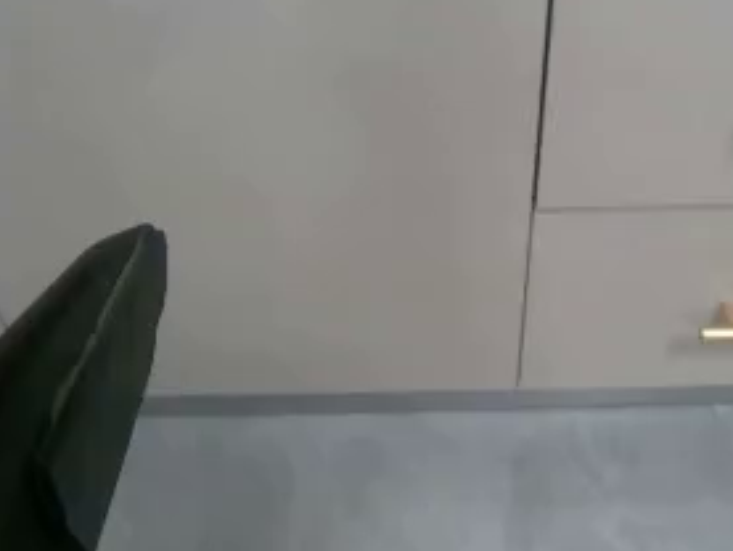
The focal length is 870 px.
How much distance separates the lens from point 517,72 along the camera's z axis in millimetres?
523

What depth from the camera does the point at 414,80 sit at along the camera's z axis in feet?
1.748

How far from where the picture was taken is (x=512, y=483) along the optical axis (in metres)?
0.721

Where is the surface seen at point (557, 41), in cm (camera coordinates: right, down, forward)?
(11.2, -13.7, 50.1)

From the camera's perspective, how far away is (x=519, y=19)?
491 millimetres

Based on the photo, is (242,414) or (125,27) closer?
(125,27)

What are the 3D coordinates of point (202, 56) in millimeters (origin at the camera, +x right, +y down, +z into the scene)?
(-96, -130, 523)

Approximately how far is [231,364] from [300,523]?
15.6 centimetres

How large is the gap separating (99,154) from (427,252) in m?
0.246

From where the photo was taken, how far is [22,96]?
1.822 ft

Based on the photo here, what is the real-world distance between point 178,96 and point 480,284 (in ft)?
0.926

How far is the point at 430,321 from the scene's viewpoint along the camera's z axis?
2.431 ft

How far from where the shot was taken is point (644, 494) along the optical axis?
2.338 feet

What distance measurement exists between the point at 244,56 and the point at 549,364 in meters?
0.412

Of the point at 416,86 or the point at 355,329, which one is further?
the point at 355,329

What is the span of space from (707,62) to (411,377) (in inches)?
15.85

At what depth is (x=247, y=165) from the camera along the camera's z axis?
60.0 cm

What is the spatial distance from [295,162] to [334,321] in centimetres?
18.8

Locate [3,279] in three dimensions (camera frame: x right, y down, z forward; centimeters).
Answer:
(-28.6, 0.3, 71.5)

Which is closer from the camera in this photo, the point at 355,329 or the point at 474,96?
the point at 474,96

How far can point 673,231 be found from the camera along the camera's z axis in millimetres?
641
